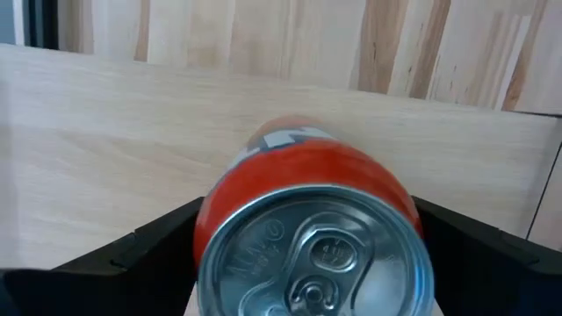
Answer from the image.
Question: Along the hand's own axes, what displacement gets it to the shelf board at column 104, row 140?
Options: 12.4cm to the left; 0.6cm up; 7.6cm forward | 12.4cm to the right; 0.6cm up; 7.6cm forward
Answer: 12.4cm to the left; 0.6cm up; 7.6cm forward

